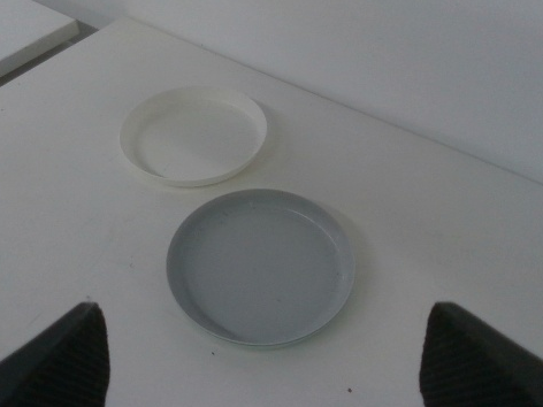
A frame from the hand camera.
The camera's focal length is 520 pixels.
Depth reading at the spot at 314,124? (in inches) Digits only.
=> 27.3
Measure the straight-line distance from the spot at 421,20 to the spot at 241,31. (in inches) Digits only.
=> 10.6
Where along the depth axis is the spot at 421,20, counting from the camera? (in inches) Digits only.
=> 23.1
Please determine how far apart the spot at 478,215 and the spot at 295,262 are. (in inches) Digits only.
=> 8.4
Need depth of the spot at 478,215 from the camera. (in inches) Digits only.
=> 23.2
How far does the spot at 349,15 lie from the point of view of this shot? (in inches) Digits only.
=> 25.0
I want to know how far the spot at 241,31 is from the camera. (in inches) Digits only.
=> 29.6
